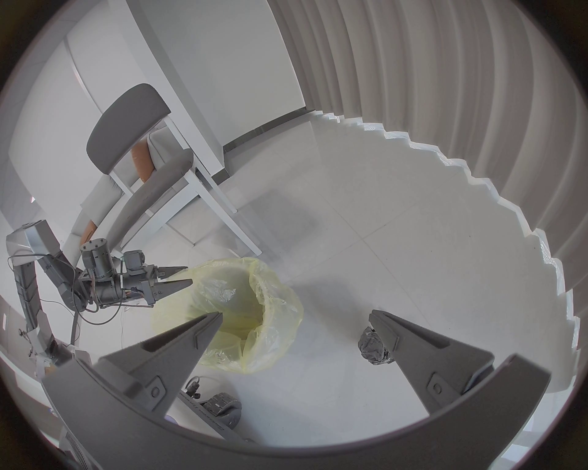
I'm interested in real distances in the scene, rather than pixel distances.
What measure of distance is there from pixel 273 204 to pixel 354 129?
94.8 centimetres

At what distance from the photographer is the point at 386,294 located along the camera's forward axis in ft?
1.378

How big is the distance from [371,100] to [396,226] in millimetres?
995

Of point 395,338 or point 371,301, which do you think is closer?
point 395,338

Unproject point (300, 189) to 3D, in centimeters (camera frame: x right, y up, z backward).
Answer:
(3.9, 24.7, -82.6)

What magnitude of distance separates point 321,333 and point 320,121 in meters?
1.752

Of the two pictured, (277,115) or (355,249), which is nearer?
(355,249)

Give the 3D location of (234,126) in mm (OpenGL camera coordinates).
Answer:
(-673, 1238, -1514)

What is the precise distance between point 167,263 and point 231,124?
1569 millimetres

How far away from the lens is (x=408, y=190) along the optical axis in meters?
0.596

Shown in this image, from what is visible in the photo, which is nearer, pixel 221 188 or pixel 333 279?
pixel 333 279

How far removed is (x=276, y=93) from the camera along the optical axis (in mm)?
1409

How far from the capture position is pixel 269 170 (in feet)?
3.485

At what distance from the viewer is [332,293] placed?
481 millimetres

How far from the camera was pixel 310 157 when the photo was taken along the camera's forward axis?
0.999 m

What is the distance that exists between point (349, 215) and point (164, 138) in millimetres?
1291

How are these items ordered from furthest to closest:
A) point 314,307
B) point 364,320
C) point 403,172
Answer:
point 403,172 > point 314,307 > point 364,320

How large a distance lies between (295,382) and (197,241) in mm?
869

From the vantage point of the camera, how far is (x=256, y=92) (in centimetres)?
133.3

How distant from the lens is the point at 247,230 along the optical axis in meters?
0.777

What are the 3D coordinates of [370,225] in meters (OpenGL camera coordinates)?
(0.295, 0.040, -0.571)

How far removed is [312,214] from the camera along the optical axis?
695 millimetres

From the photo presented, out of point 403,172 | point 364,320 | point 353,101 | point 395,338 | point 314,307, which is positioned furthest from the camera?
point 353,101
